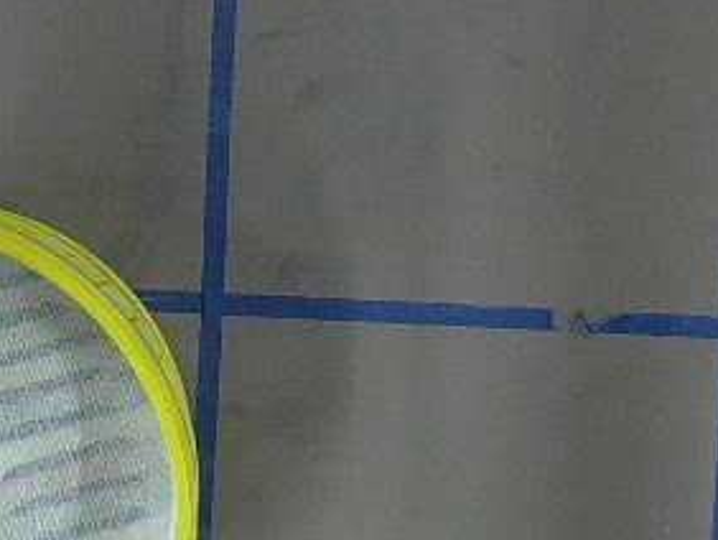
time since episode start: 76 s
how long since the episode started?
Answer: 76 s
Quick one: the spot at pixel (431,401) nearer the lens than the spot at pixel (26,472)?
Answer: nope
depth of the spot at pixel (365,258)
Report lengths in metres.
Answer: 0.530
depth of the spot at pixel (311,332)
Report lengths in metres.
Answer: 0.527
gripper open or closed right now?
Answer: Can't tell, no gripper fingers are visible in this view.
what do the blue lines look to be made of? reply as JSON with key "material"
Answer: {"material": "adhesive tape"}
Guess how far the spot at (169,426) is from the lens. Report lengths in metres.
Answer: 0.407
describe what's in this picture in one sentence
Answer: A grey surface marked with blue tape lines, one of them torn on the right, with part of a round yellow-rimmed object with a pale textured inside at the left edge.
